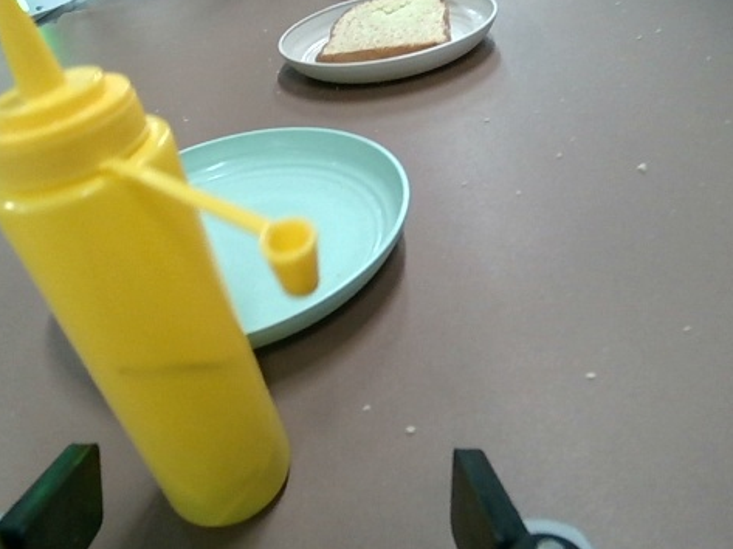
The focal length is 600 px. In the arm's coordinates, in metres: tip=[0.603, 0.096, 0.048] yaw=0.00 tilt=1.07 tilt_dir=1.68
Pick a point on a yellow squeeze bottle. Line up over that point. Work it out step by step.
Yellow squeeze bottle: pixel (89, 194)
Spot straight below the gripper: (282, 461)
Gap right in the picture ≈ -0.023 m
Gap up in the picture ≈ 0.015 m
Picture right, in the arm's axes = (cos(yaw), sin(yaw)) = (cos(0.00), sin(0.00)) = (1.000, 0.000)
Picture up, in the arm's axes = (-sin(yaw), cos(yaw)) = (0.000, 1.000)
Move = gap right * picture right + gap up * picture up = -0.023 * (1.000, 0.000) + 0.015 * (0.000, 1.000) = (-0.023, 0.015) m
New position = tip + move = (0.603, 0.096) + (-0.023, 0.015) = (0.580, 0.111) m
Length of the move = sqrt((-0.023)^2 + 0.015^2) = 0.027 m
Lined up before the move (within 0.02 m)? 0.027 >= 0.02, so no
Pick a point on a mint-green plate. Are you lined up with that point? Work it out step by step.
Mint-green plate: pixel (329, 177)
Spot straight below the gripper: (282, 461)
Gap right in the picture ≈ 0.011 m
Gap up in the picture ≈ 0.226 m
Picture right, in the arm's axes = (cos(yaw), sin(yaw)) = (cos(0.00), sin(0.00)) = (1.000, 0.000)
Picture up, in the arm's axes = (-sin(yaw), cos(yaw)) = (0.000, 1.000)
Move = gap right * picture right + gap up * picture up = 0.011 * (1.000, 0.000) + 0.226 * (0.000, 1.000) = (0.011, 0.226) m
New position = tip + move = (0.603, 0.096) + (0.011, 0.226) = (0.614, 0.322) m
Length of the move = sqrt(0.011^2 + 0.226^2) = 0.226 m
Lined up (within 0.02 m)? 0.226 >= 0.02, so no
